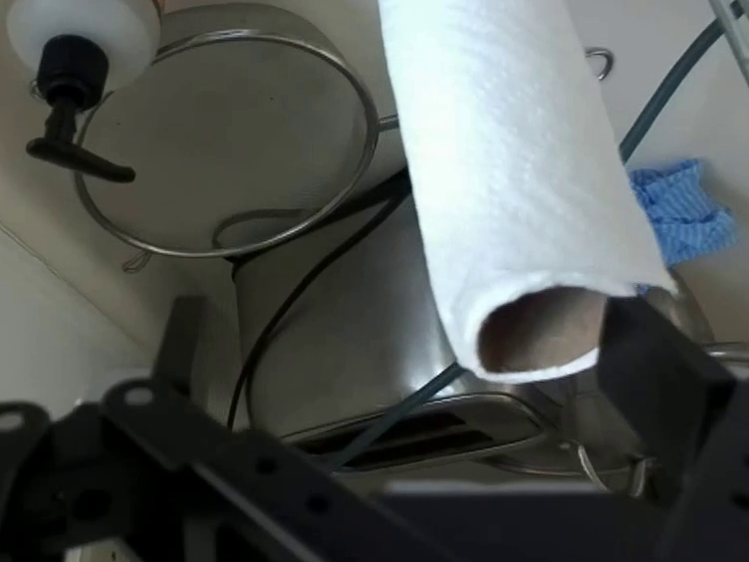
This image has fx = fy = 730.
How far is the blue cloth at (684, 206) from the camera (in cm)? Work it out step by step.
Physical size ~ 7.0 cm
Edges: (666, 166), (706, 253)
Apparent size = sqrt((706 - 666)**2 + (253 - 166)**2) = 96 px
Distance = focal length * physical size / apparent size = 730 * 7.0 / 96 = 53.2 cm
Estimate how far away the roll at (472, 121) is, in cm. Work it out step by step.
Physical size ~ 5.4 cm
Edges: (403, 147), (594, 76)
Apparent size = sqrt((594 - 403)**2 + (147 - 76)**2) = 204 px
Distance = focal length * physical size / apparent size = 730 * 5.4 / 204 = 19.3 cm
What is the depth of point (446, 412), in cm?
49.0
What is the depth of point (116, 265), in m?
0.545
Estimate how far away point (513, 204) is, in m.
0.167
